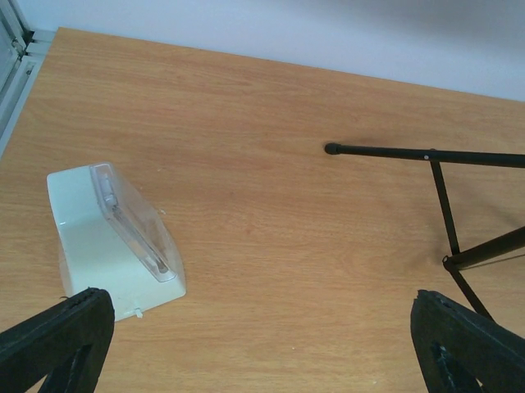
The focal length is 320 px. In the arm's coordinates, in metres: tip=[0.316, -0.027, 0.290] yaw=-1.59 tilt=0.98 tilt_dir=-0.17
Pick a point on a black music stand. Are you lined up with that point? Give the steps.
Black music stand: at (509, 241)
Where the gripper would land if lowered straight down: (203, 354)
Offset right in the picture ≈ 0.313 m
Offset up in the picture ≈ 0.111 m
Picture right, in the arm's axes = (cos(yaw), sin(yaw)) = (cos(-1.59), sin(-1.59)) = (-0.019, -1.000)
Picture up, in the arm's axes = (-sin(yaw), cos(yaw)) = (1.000, -0.019)
Move = offset right × picture right + offset up × picture up = 0.313 × (-0.019, -1.000) + 0.111 × (1.000, -0.019) = (0.105, -0.315) m
Goal = tip + move = (0.316, -0.027) + (0.105, -0.315) = (0.421, -0.342) m
Distance to move = √(0.105² + (-0.315)²) = 0.332 m
Lined up (within 0.02 m)? 0.332 ≥ 0.02, so no
